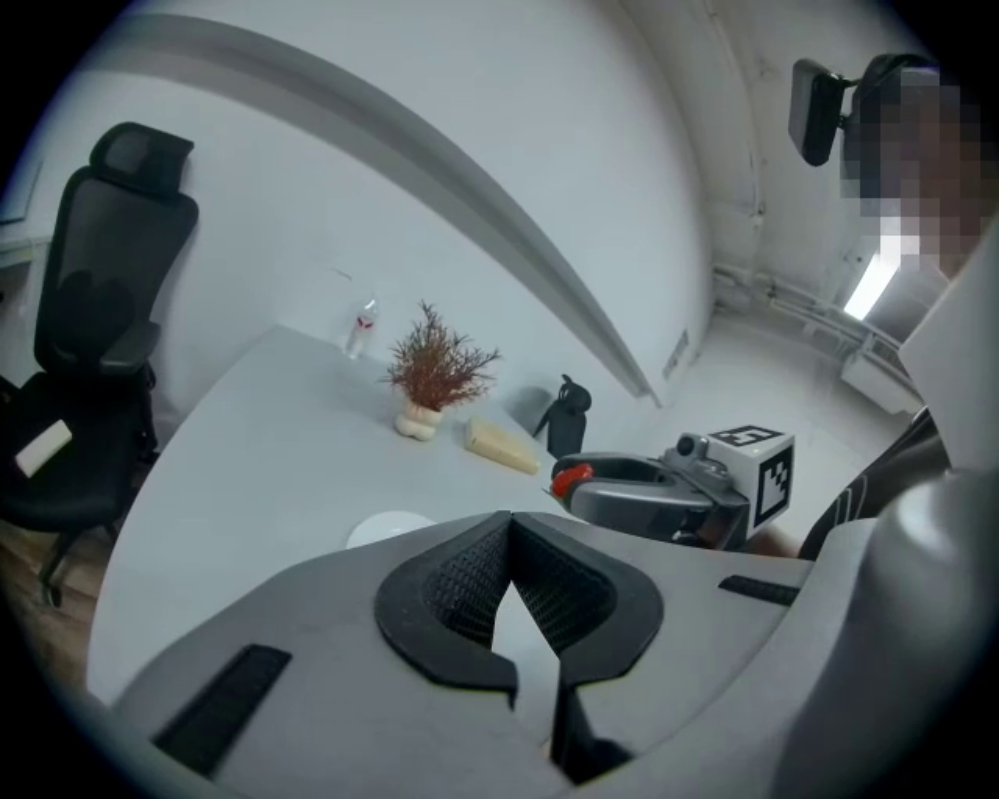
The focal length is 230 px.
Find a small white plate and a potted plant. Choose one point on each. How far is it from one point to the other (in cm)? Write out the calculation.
Small white plate: pixel (394, 523), depth ≈ 27.5 cm
Potted plant: pixel (439, 367), depth ≈ 47.0 cm
Offset in the image plane ≈ 23.1 cm
Depth offset = 47.0 - 27.5 = 19.5 cm
Distance = √(offset in the image plane² + depth offset²) = √(23.1² + 19.5²) = 30.2 cm
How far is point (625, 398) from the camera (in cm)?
223.9
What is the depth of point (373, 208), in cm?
57.9
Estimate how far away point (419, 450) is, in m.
0.485
